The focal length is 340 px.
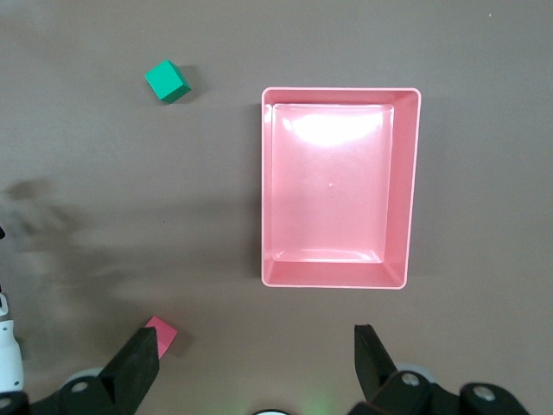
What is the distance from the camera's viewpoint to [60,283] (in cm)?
70.0

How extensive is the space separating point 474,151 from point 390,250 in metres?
0.237

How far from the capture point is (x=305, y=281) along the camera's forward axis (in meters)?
0.585

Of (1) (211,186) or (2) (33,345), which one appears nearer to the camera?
(1) (211,186)

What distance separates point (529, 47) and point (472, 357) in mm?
600

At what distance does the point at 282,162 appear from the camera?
628 millimetres

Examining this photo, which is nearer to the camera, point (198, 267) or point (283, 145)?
point (283, 145)

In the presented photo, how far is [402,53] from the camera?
22.94 inches

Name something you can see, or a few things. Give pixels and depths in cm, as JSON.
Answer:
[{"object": "pink tray", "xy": [409, 190], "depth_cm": 53.3}]

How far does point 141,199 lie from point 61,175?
0.165 meters

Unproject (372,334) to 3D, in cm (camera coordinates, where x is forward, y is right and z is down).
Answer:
(13.5, 3.8, 5.1)

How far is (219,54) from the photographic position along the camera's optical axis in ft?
1.961

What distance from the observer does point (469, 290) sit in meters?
0.661

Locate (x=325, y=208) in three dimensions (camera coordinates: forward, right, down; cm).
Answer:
(64.1, 8.9, 0.0)

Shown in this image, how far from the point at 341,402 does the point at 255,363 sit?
0.684 ft

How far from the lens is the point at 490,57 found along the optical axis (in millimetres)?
577

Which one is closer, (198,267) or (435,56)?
(435,56)

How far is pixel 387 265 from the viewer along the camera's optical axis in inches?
24.63
